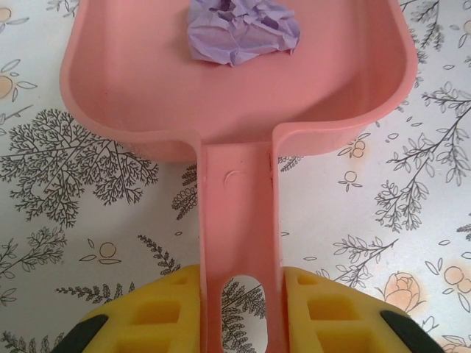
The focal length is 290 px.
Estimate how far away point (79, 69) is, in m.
0.118
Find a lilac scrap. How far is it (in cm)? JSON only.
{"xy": [243, 29], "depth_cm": 13.6}
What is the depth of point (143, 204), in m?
0.136
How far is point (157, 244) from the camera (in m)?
0.133
